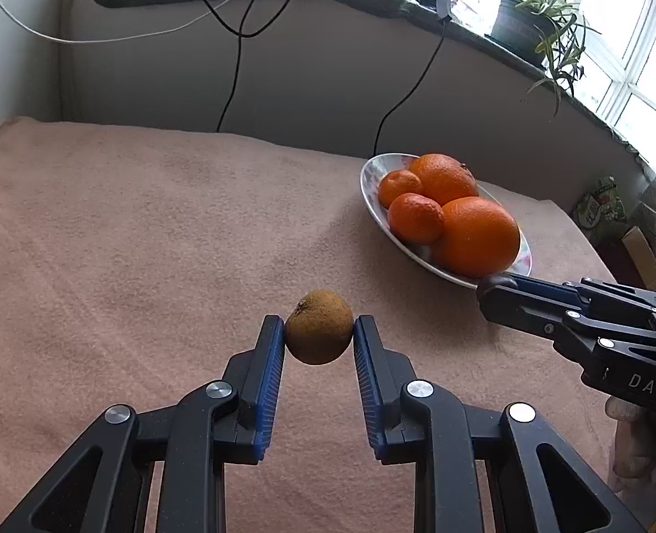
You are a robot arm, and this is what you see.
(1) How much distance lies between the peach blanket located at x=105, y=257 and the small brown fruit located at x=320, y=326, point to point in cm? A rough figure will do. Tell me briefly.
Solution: Looks like 16 cm.
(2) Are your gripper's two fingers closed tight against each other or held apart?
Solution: They are held apart, with a small round brown fruit between them.
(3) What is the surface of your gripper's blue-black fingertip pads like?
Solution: The pads have fine parallel ridges across them.
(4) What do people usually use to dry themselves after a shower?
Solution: A towel
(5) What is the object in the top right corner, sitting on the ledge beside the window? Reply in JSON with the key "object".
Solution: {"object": "potted plant"}
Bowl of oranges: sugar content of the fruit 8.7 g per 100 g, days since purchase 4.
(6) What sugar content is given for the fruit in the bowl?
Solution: The sugar content is given as 8.7 g per 100 g.
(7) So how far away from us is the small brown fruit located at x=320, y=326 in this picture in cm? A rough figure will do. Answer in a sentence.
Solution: The small brown fruit located at x=320, y=326 sits about 12 cm away.
